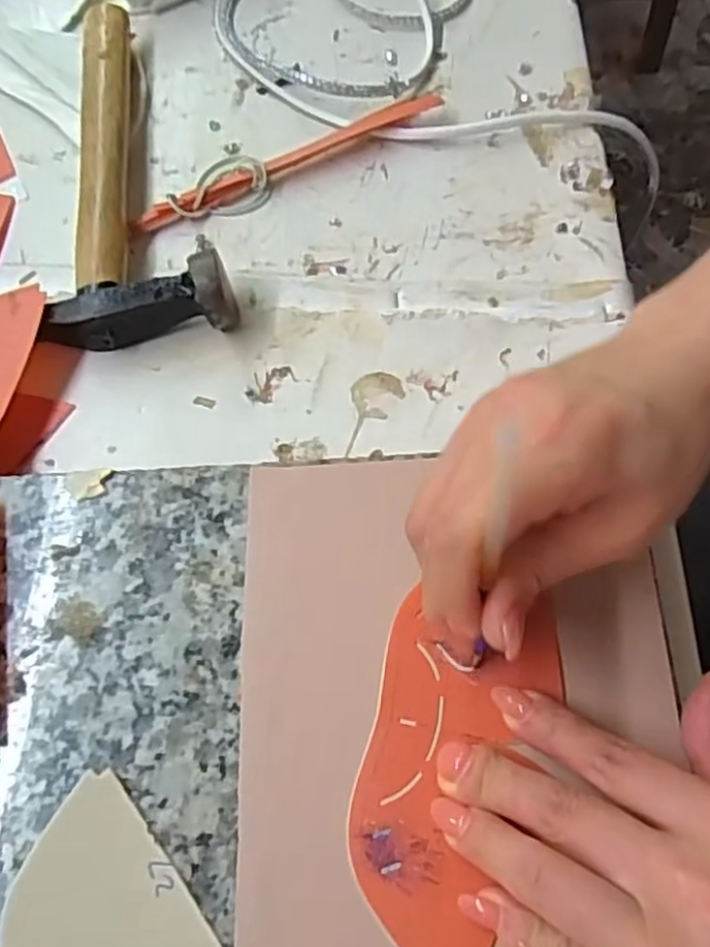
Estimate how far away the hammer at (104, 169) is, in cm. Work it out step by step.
Edge pixels: (120, 7), (69, 348)
Actual size across the line of sight ≈ 18.4 cm
Size in pixels = √((120 - 69)² + (348 - 7)²) = 345 px
Focal length ≈ 710 px
Depth = focal length · actual size / size in pixels = 710 · 18.4 / 345 = 37.9 cm
